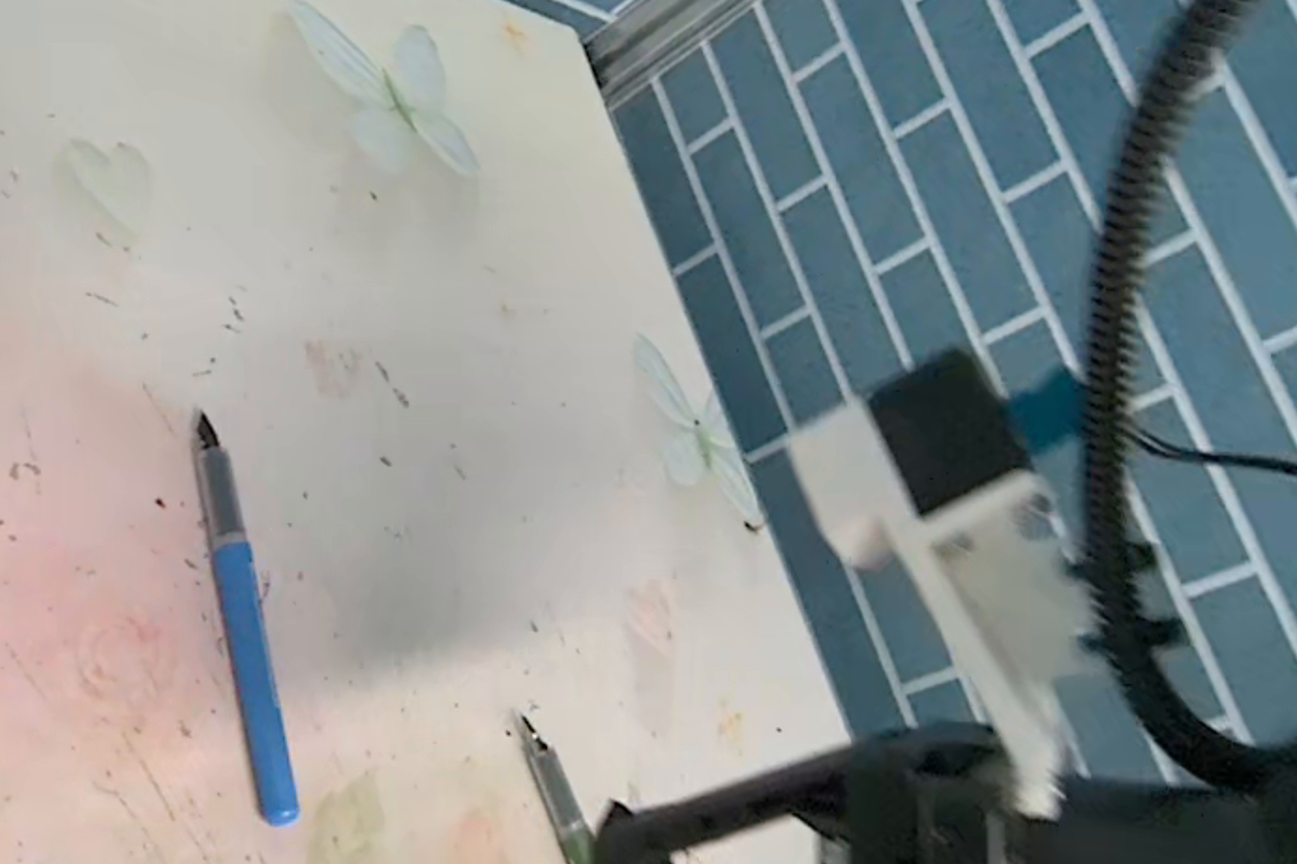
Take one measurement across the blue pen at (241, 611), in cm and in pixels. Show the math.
Real size ~ 12.1 cm
Opposite edges: (205, 417), (282, 822)
Size in the image = sqrt((282 - 205)**2 + (822 - 417)**2) = 412 px
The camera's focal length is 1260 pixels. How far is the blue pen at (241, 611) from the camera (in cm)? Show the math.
Distance = focal length * real size / size in the image = 1260 * 12.1 / 412 = 37.0 cm
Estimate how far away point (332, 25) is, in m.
0.566
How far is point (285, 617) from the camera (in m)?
0.410
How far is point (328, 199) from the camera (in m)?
0.515
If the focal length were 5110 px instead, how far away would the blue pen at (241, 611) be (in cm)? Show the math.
Distance = focal length * real size / size in the image = 5110 * 12.1 / 412 = 150.1 cm
